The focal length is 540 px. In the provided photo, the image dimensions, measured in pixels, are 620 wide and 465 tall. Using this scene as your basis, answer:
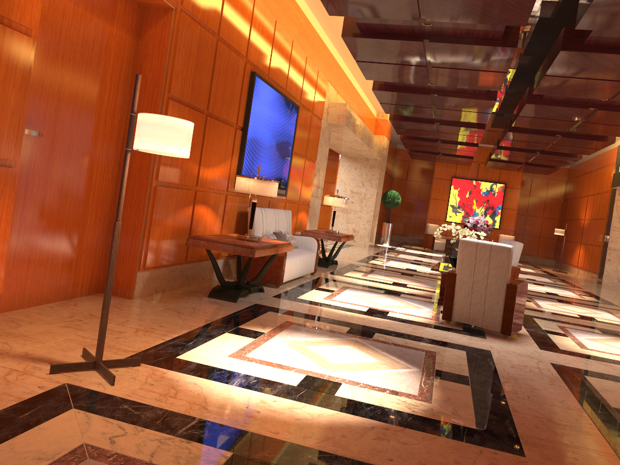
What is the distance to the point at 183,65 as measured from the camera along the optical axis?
500 centimetres

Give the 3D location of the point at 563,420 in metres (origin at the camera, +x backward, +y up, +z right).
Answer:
(-3.29, -1.28, 1.56)

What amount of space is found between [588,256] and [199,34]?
604 inches

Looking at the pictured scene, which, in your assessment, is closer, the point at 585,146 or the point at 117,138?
the point at 117,138

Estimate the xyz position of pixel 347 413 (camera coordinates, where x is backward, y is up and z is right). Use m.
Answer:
(-2.89, -1.09, 0.20)

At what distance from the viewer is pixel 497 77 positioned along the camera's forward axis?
7774 mm

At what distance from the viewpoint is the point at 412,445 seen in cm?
261

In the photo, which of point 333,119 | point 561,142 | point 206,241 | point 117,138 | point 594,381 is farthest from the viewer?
point 561,142

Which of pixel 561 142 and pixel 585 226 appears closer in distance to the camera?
pixel 561 142

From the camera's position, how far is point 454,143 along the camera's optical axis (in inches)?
589

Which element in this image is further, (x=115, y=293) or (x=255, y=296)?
(x=255, y=296)

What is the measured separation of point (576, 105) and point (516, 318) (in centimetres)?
494

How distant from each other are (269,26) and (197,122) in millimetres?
2213

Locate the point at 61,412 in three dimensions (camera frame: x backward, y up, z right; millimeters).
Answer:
(-2415, -905, -1119)

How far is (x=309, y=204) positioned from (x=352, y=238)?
1.04 m

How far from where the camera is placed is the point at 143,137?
2806 millimetres

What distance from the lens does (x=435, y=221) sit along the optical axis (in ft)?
68.2

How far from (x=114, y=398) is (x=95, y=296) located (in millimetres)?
2318

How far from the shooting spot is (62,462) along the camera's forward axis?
200cm

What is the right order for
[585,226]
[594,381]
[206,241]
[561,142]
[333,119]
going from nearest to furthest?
[594,381] < [206,241] < [333,119] < [561,142] < [585,226]

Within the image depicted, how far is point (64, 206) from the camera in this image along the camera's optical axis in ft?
14.0

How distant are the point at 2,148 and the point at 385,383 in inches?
109

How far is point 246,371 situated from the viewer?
3.33m
